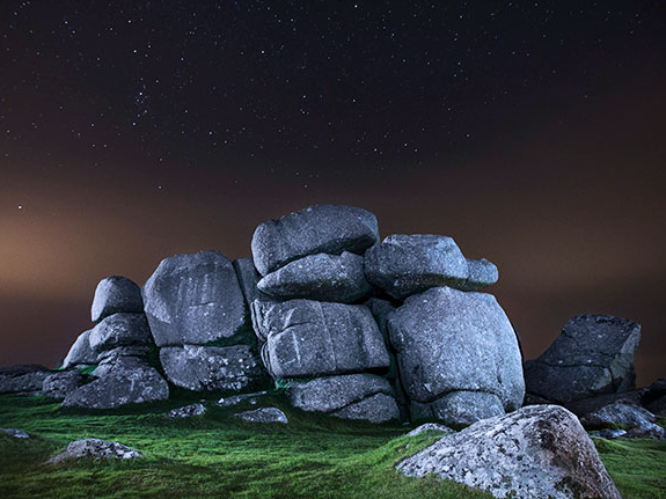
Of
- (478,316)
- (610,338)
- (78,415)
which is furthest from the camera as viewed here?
(610,338)

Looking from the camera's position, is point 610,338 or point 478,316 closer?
point 478,316

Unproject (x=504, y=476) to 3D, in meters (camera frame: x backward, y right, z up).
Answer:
(-6.94, 2.54, -3.38)

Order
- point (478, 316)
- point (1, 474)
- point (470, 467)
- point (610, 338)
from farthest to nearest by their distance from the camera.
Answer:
point (610, 338), point (478, 316), point (1, 474), point (470, 467)

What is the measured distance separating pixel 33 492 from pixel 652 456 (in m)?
13.7

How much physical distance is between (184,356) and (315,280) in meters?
9.53

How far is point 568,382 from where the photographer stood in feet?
99.6

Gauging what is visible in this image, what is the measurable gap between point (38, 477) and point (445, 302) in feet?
67.4

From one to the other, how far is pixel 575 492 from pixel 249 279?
25639mm

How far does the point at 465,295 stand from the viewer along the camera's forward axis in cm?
2656

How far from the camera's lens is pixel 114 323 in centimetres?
3054

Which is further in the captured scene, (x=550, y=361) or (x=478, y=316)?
(x=550, y=361)

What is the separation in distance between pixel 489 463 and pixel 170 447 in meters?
9.98

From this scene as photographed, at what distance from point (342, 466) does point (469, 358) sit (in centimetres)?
1577

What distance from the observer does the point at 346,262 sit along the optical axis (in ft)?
89.6

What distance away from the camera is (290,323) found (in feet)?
82.6

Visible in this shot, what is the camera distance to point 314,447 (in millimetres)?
14934

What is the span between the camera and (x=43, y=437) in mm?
13347

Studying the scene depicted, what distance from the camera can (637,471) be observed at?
9590 millimetres

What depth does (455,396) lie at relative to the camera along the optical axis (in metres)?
23.0

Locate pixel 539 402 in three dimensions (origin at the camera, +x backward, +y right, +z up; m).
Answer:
(-29.20, 12.82, -9.55)

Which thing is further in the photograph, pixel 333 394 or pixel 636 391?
pixel 636 391

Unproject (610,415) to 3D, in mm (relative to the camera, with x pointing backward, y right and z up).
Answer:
(-19915, 11735, -7024)
